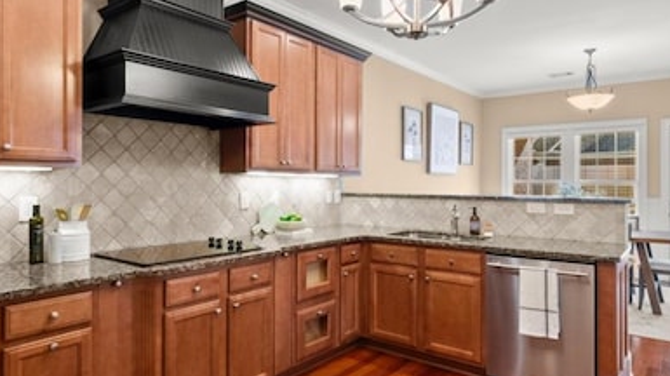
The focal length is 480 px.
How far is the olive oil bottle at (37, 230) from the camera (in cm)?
232.5
